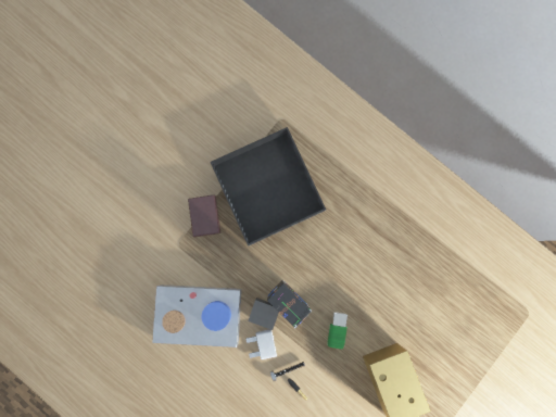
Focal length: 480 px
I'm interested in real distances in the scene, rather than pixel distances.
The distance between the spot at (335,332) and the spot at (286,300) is 5 inches.
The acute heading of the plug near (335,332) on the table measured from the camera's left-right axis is 81°.
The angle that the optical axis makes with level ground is 85°.
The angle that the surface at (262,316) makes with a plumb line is 90°.
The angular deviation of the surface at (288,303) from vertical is 90°.
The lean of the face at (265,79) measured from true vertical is 90°.
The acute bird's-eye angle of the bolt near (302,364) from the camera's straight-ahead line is 68°.
